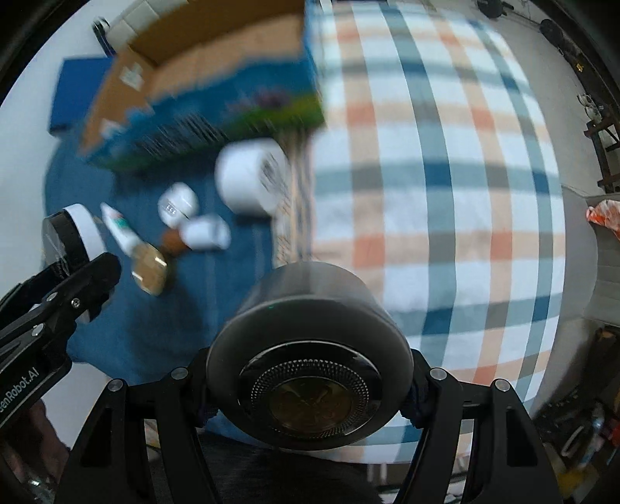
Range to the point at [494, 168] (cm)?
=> 28.2 centimetres
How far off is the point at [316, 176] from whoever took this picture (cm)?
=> 34.4 centimetres
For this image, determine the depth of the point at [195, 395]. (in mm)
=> 66 millimetres
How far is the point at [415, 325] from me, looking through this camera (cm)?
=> 32.3 centimetres
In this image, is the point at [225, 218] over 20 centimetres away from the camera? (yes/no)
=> yes
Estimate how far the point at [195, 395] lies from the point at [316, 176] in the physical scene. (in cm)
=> 32.9 centimetres
